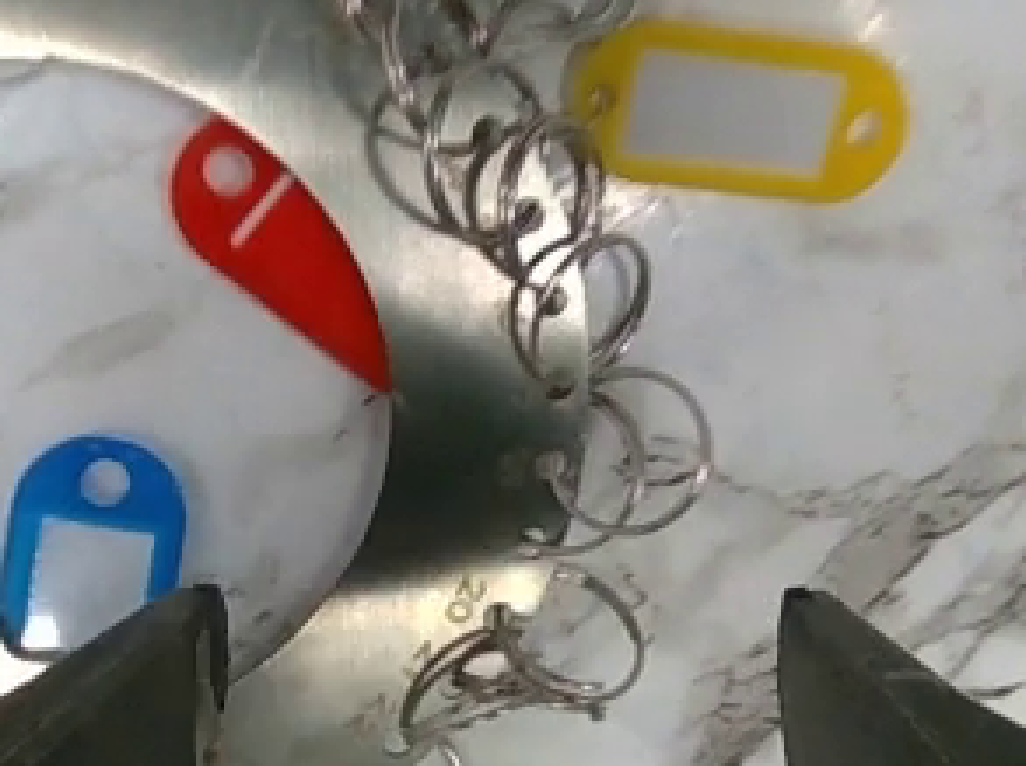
Slicing the image top to bottom at a point between the red tag at (246,215) and the yellow tag at (691,103), would the red tag at (246,215) be in the right or left half? left
Sharing only one half of the picture, left or right, which half would mostly leave out the red tag at (246,215)? right
To centre the blue tag at (99,484) in view, should the wrist camera pan left or right? left
If a curtain were drawn across the photo starting from the right edge, would the yellow tag at (691,103) be hidden before the centre is? yes
